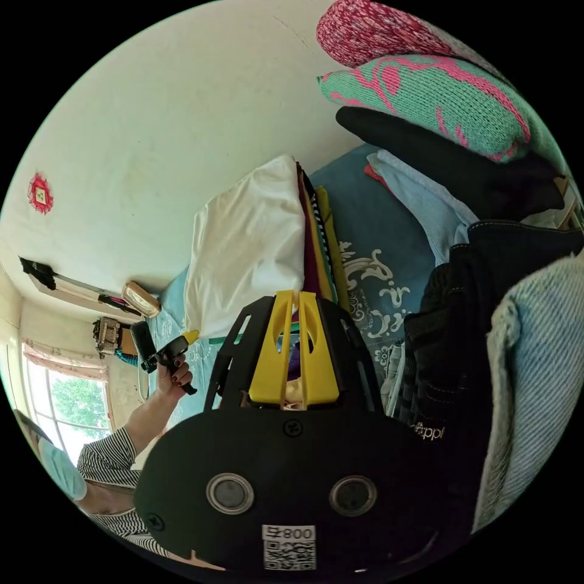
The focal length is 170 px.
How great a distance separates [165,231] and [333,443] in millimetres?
1202

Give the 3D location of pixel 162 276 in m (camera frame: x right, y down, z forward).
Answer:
(-1.178, -0.195, 1.240)

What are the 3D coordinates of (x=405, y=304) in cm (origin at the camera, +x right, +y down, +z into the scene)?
(24.5, 1.3, 33.2)

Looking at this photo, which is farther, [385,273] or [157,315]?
[157,315]

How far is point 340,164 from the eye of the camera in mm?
491

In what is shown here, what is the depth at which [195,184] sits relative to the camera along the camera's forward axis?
0.610 m

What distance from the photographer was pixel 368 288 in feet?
1.272

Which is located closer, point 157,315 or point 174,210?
point 174,210

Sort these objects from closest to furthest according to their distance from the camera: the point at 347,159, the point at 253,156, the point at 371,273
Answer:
1. the point at 371,273
2. the point at 347,159
3. the point at 253,156

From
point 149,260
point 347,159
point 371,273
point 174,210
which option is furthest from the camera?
point 149,260

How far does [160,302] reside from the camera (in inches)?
57.49

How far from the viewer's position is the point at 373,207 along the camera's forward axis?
403 mm

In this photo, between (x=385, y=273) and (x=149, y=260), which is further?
(x=149, y=260)

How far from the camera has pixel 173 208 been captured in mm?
696

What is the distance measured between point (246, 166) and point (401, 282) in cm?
73.9

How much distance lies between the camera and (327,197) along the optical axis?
1.561 ft

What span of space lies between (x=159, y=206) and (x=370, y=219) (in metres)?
0.985

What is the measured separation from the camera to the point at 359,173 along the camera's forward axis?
44.0 cm

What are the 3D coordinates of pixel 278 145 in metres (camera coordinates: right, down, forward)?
(-0.063, -0.606, 0.514)

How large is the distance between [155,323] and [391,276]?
82.63 inches

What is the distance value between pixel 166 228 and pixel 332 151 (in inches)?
38.10

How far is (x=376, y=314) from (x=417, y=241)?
7.97 inches

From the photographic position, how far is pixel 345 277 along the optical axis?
16.54 inches
